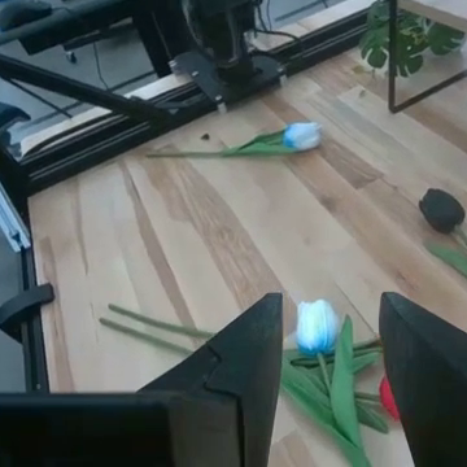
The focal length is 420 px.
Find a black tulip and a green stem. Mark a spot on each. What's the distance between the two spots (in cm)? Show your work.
Black tulip: pixel (441, 209), depth: about 40.0 cm
Green stem: pixel (107, 322), depth: about 42.2 cm
Gap across the image: about 34.7 cm
Depth gap = 42.2 - 40.0 = 2.2 cm
Total distance = sqrt(gap across the image^2 + depth gap^2) = sqrt(34.7^2 + 2.2^2) = 34.8 cm
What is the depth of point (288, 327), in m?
0.378
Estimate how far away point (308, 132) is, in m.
0.520
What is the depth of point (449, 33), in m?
0.544
